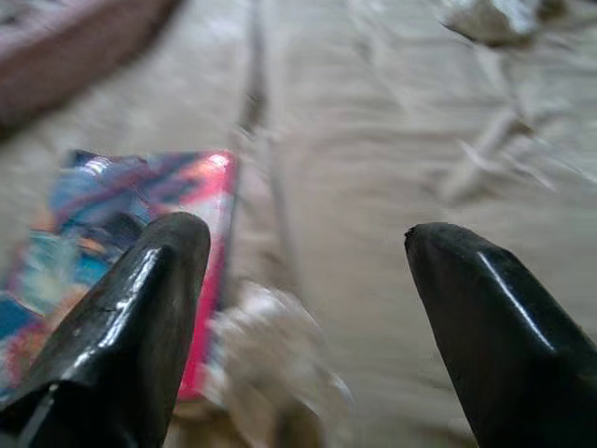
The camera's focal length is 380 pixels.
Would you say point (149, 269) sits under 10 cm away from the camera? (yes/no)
Yes
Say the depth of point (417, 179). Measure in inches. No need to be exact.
14 in
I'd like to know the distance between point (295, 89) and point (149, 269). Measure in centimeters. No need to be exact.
40 cm
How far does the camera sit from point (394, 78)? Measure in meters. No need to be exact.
0.45 m
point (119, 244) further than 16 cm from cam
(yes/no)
Yes
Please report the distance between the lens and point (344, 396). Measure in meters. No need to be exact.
0.22 m
